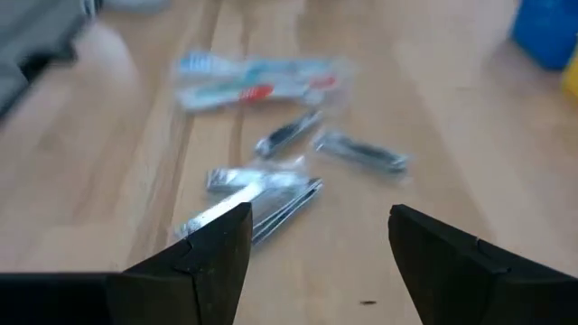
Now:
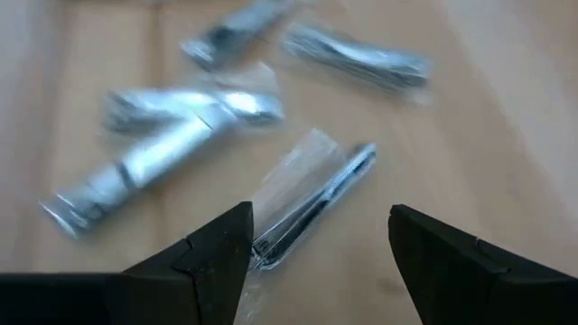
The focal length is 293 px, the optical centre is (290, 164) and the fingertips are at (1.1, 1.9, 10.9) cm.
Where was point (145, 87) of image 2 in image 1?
[229, 167]
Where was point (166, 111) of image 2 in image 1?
[240, 181]
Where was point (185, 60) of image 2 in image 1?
[252, 152]
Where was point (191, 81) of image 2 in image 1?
[254, 165]
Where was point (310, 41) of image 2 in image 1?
[331, 142]
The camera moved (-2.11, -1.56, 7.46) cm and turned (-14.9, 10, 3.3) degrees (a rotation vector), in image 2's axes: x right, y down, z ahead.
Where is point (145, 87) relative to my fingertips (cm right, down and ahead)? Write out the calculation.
Same point in image 1: (229, 167)
Lens distortion: small
Without the rotation = (229, 167) rotated by (14.9, -10, -3.3) degrees = (168, 93)
Disparity in x = 168 − 145 = 23 px
Pixels from centre = 168 − 290 = -122 px
Depth = (focal length × move right − pixels from centre × move ahead) ÷ disparity = (293 × (-2.11) − (-122) × 7.46) ÷ 23 = (-618.23 − (-910.12)) ÷ 23 = 291.89 ÷ 23 = 12.7 cm
Right of the camera = (x − centre x) × depth ÷ focal length = (145 − 290) × 12.7 ÷ 293 = -6.3 cm
Down from the camera = (y − centre y) × depth ÷ focal length = (87 − 164) × 12.7 ÷ 293 = -3.3 cm
Offset = (right, down, depth) − fingertips = (-6.3, -3.3, 12.7) − (1.1, 1.9, 10.9) = (-7.4, -5.2, 1.8) cm
Would the fingertips close on that exact spot? no
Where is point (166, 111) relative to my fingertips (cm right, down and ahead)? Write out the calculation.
Same point in image 1: (240, 181)
Lens distortion: small
Without the rotation = (240, 181) rotated by (14.9, -10, -3.3) degrees = (182, 107)
Disparity in x = 182 − 166 = 16 px
Pixels from centre = 182 − 290 = -108 px
Depth = (focal length × move right − pixels from centre × move ahead) ÷ disparity = (293 × (-2.11) − (-108) × 7.46) ÷ 16 = (-618.23 − (-805.68)) ÷ 16 = 187.45 ÷ 16 = 11.7 cm
Right of the camera = (x − centre x) × depth ÷ focal length = (166 − 290) × 11.7 ÷ 293 = -5.0 cm
Down from the camera = (y − centre y) × depth ÷ focal length = (111 − 164) × 11.7 ÷ 293 = -2.1 cm
Offset = (right, down, depth) − fingertips = (-5.0, -2.1, 11.7) − (1.1, 1.9, 10.9) = (-6.1, -4.0, 0.8) cm
Would the fingertips close on that exact spot? no
